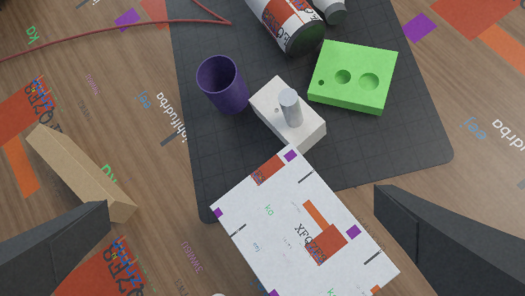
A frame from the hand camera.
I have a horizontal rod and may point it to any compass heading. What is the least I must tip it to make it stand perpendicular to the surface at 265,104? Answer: 90°.
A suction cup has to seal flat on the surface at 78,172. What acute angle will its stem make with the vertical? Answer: 1°.
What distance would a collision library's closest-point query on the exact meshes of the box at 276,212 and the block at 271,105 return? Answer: 6 millimetres.
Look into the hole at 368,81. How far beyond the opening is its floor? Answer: 9 millimetres.
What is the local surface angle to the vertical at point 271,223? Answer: 90°.
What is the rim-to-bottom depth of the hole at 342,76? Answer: 14 millimetres.
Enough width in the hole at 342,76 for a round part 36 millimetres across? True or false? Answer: False.
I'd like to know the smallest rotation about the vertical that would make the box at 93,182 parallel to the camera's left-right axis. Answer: 40°.
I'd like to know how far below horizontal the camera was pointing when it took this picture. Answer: 69°.
